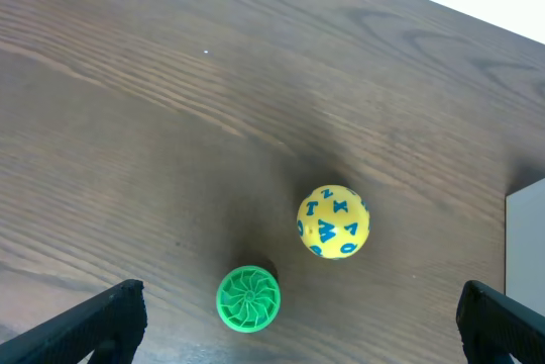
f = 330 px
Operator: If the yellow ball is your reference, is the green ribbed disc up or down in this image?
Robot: down
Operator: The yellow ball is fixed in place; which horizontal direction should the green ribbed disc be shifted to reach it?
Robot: right
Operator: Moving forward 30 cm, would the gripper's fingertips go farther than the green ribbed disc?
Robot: yes
